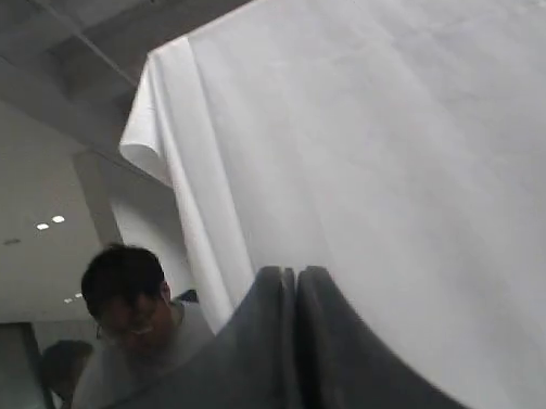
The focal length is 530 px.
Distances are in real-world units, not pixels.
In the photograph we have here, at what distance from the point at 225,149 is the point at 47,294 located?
5599 mm

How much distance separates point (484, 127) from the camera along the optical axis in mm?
726

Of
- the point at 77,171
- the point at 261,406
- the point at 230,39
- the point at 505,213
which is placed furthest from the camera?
the point at 77,171

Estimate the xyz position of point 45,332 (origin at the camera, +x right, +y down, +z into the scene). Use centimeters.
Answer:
(-243.2, 136.6, 596.0)

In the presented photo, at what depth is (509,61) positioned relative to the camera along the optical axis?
738 mm

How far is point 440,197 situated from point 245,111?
1.010ft

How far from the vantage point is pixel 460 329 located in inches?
26.69

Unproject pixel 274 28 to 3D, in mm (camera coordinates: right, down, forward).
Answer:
(2, -280, 845)

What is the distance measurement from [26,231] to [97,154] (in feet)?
3.42

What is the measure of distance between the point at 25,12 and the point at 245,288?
3.87m

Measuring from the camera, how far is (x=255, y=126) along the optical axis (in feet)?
2.58

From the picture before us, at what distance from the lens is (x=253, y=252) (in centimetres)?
71.7

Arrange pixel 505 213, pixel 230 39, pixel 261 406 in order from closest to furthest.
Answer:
pixel 261 406 < pixel 505 213 < pixel 230 39

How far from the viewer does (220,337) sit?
3.36 inches

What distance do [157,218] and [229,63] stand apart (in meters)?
4.09

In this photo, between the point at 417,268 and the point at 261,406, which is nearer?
the point at 261,406

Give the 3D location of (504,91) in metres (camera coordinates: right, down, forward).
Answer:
(0.323, -0.158, 0.731)

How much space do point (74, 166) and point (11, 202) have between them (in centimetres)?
57.1

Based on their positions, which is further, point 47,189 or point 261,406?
point 47,189

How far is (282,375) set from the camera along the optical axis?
0.247 feet

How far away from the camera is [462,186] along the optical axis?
0.71m

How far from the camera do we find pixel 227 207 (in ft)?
2.38

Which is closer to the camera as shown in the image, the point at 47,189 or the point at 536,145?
the point at 536,145
